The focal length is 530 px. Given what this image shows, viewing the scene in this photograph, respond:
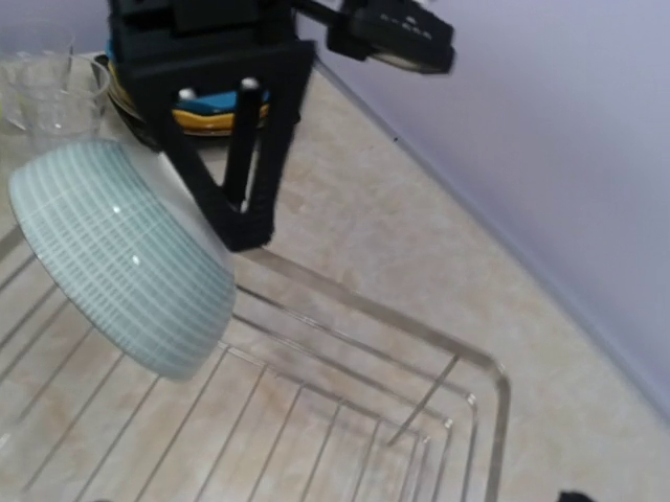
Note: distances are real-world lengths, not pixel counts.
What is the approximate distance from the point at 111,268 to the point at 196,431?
8.71 inches

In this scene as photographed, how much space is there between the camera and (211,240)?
19.9 centimetres

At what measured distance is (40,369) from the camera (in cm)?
34.4

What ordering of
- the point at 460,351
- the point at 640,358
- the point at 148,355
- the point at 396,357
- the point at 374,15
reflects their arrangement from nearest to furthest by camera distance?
1. the point at 148,355
2. the point at 374,15
3. the point at 460,351
4. the point at 396,357
5. the point at 640,358

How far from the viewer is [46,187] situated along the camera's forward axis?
17.0 cm

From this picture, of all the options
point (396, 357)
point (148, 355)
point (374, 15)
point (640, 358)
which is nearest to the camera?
point (148, 355)

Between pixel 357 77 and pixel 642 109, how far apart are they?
0.403 meters

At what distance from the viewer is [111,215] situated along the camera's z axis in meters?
0.171

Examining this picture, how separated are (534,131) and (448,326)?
0.243 metres

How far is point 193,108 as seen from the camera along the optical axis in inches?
19.75

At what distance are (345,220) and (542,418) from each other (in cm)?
26.8

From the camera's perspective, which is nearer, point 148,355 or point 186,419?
point 148,355

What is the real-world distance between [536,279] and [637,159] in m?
0.172

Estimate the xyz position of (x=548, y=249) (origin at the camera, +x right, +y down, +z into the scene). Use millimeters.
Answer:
(249, -2, 584)

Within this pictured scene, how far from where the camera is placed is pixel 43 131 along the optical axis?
1.607 feet

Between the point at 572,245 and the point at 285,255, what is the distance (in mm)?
316

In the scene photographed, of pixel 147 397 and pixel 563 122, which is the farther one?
pixel 563 122

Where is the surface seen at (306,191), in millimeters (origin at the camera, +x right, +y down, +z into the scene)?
(-25, -62, 554)

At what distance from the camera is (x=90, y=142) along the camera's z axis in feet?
0.627

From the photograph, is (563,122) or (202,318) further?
(563,122)

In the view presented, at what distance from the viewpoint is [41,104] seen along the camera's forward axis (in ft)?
1.583

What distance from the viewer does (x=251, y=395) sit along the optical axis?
380mm

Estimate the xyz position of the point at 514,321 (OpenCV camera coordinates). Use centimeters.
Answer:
(18.3, 7.0, 51.3)
